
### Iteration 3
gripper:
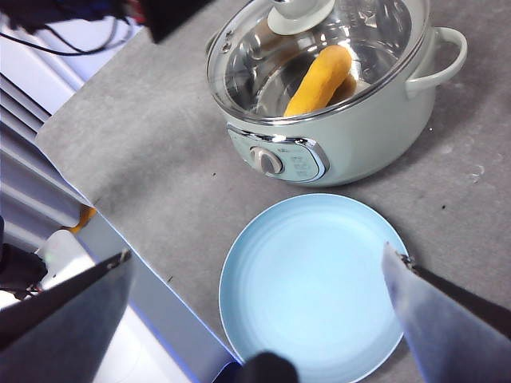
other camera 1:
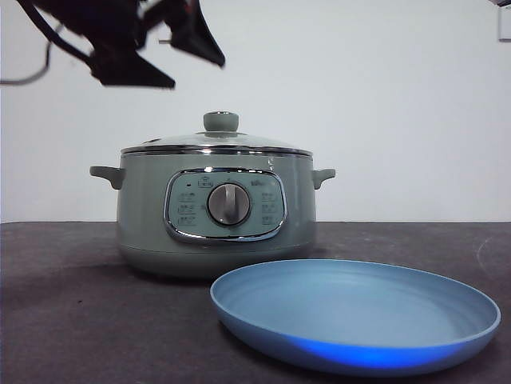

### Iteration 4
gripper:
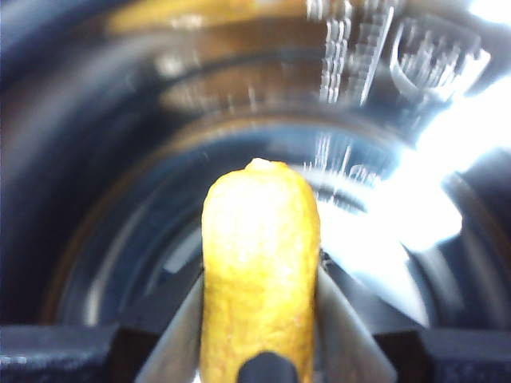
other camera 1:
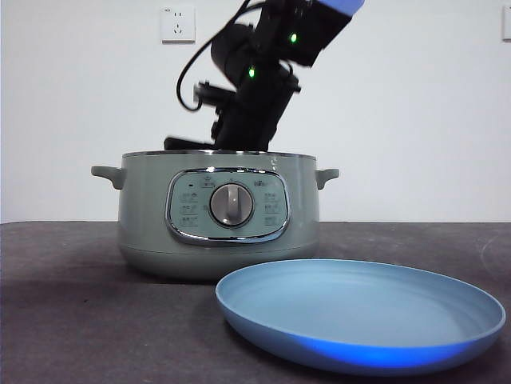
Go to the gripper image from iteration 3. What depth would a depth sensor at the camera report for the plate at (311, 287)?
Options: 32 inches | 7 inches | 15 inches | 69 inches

15 inches

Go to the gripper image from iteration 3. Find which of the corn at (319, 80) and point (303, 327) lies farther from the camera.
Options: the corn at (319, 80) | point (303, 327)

the corn at (319, 80)

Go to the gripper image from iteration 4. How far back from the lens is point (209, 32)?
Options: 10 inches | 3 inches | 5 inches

5 inches

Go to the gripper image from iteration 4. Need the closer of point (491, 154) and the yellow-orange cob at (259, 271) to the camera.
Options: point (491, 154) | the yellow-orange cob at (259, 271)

the yellow-orange cob at (259, 271)

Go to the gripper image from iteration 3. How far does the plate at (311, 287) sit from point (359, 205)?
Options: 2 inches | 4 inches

4 inches

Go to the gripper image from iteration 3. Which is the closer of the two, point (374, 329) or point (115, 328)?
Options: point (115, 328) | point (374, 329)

point (115, 328)

